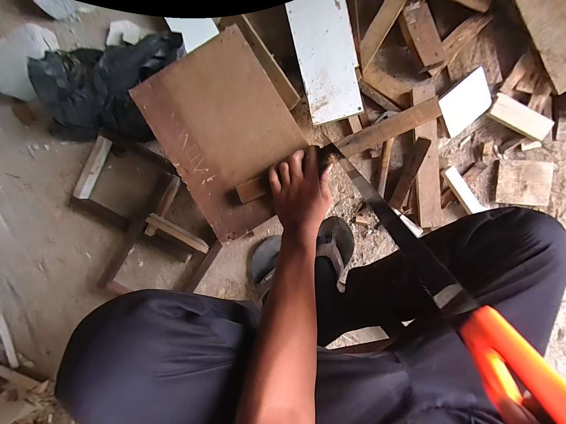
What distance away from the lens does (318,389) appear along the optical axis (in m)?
0.32

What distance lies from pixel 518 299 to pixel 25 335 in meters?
1.14

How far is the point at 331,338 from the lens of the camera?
55.6 centimetres

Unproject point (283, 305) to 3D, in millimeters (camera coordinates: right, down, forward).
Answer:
(1, 113, 296)

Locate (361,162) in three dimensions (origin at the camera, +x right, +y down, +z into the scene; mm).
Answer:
(204, -128, 636)

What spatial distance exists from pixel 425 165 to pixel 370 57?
0.978 feet

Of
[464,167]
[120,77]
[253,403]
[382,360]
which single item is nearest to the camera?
[253,403]

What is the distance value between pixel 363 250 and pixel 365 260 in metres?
0.03

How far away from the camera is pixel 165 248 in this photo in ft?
2.10

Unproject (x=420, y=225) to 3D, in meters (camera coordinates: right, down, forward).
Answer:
(0.363, 0.035, 0.647)

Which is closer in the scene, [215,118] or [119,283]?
[215,118]

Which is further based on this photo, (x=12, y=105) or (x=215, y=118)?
(x=12, y=105)

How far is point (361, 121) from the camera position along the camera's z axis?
0.62m

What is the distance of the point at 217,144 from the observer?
43.2 cm

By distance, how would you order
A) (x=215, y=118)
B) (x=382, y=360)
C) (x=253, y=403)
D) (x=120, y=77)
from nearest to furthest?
(x=253, y=403)
(x=382, y=360)
(x=215, y=118)
(x=120, y=77)

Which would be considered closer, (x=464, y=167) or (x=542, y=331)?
(x=542, y=331)

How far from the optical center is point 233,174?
0.44m

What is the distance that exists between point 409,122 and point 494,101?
1.294 ft

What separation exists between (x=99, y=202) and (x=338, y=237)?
64.2 centimetres

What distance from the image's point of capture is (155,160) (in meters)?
0.62

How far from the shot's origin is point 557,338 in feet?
2.25

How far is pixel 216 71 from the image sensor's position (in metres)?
0.43

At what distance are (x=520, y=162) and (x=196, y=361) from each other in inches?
33.75
